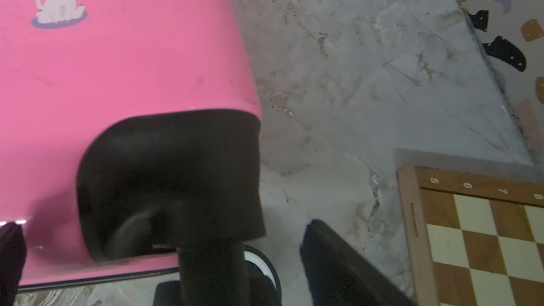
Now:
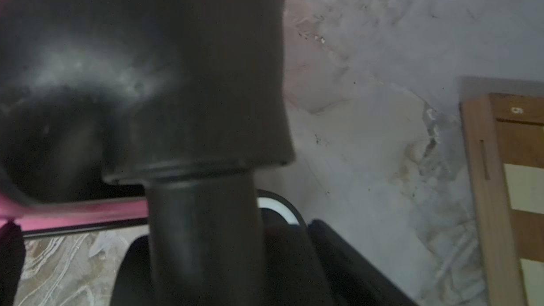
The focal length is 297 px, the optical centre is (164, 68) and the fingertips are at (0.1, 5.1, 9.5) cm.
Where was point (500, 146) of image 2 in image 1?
[423, 209]
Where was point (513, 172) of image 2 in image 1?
[433, 231]
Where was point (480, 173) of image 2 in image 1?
[412, 231]
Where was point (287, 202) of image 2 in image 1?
[263, 255]
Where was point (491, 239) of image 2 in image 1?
[421, 287]
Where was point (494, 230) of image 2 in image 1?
[423, 279]
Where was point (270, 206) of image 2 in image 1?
[251, 259]
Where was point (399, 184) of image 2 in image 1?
[352, 238]
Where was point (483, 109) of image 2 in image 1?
[412, 178]
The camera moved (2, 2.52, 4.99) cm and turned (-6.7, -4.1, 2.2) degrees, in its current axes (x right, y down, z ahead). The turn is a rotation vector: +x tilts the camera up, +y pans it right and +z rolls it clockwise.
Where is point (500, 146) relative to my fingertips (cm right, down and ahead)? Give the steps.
Same point in image 1: (423, 209)
Lens distortion: small
Without the rotation = (423, 209) rotated by (6.7, 4.1, -2.2) degrees = (454, 166)
Parallax in x = 454 − 500 = -46 px
Pixels from centre = 454 − 164 = 290 px
Depth = (focal length × move right − pixels from centre × move ahead) / parallax = (297 × 2 − 290 × 4.99) / (-46) = (594 − 1447.1) / (-46) = -853.1 / (-46) = 18.5 cm
Right of the camera ≈ 21.0 cm
Down from the camera ≈ 4.6 cm
Offset = (right, down, depth) − fingertips = (21.0, 4.6, 18.5) − (0.1, 5.1, 9.5) = (20.9, -0.5, 9.0) cm
Between the fingers? no
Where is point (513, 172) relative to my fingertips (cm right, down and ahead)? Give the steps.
Same point in image 1: (433, 231)
Lens distortion: small
Without the rotation = (433, 231) rotated by (6.7, 4.1, -2.2) degrees = (463, 187)
Parallax in x = 463 − 513 = -50 px
Pixels from centre = 463 − 164 = 299 px
Depth = (focal length × move right − pixels from centre × move ahead) / parallax = (297 × 2 − 299 × 4.99) / (-50) = (594 − 1492.01) / (-50) = -898.01 / (-50) = 18.0 cm
Right of the camera ≈ 21.2 cm
Down from the camera ≈ 5.9 cm
Offset = (right, down, depth) − fingertips = (21.2, 5.9, 18.0) − (0.1, 5.1, 9.5) = (21.1, 0.8, 8.5) cm
Between the fingers? no
